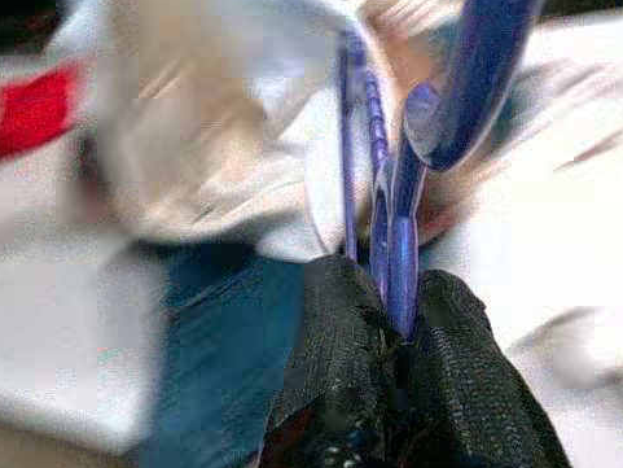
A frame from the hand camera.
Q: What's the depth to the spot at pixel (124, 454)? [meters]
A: 0.247
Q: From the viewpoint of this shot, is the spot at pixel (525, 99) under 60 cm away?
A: Yep.
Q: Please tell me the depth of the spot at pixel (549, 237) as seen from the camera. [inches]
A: 10.0
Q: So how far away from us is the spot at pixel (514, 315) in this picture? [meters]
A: 0.234
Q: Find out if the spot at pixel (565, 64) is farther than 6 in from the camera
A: Yep.
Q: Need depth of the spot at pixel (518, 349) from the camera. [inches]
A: 9.0
